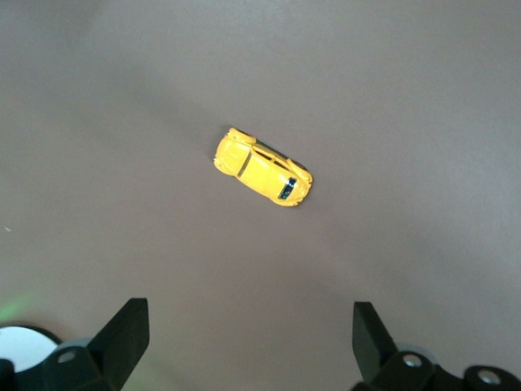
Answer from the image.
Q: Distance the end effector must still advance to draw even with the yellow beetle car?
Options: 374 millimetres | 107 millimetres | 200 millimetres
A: 200 millimetres
